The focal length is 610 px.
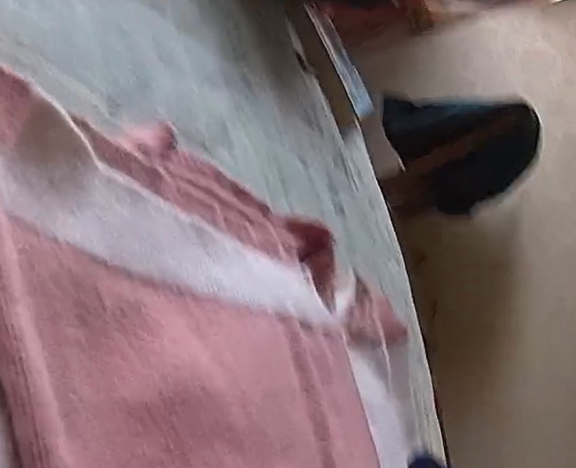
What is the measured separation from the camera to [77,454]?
13.7cm

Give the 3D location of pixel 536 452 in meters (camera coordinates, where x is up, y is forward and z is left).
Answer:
(-0.644, 1.715, -0.799)

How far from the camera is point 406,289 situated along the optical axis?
951 mm

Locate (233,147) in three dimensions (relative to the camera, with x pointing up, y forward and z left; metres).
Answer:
(0.054, 0.380, 0.033)

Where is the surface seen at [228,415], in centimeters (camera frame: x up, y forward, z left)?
(-6.3, 20.6, 2.0)

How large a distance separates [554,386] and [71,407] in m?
1.887

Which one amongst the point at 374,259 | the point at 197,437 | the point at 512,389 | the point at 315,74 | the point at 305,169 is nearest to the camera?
the point at 197,437

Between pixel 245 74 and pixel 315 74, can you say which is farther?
pixel 315 74

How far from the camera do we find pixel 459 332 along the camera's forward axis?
1.914 meters

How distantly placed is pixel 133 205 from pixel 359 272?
417 mm

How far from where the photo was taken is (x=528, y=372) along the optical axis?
179.2cm

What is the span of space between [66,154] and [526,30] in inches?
87.91

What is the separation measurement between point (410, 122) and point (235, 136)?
1248 millimetres

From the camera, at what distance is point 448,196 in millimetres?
1666

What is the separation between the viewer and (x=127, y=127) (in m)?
0.261

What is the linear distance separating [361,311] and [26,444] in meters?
0.351

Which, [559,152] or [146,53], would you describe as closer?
[146,53]

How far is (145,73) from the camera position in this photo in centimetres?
30.0

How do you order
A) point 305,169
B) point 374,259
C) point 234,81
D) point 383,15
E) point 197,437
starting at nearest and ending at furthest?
point 197,437 < point 234,81 < point 305,169 < point 374,259 < point 383,15

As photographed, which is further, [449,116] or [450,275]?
[450,275]

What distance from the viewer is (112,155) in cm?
20.8

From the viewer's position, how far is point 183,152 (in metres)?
0.286

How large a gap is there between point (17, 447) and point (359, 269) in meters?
0.521
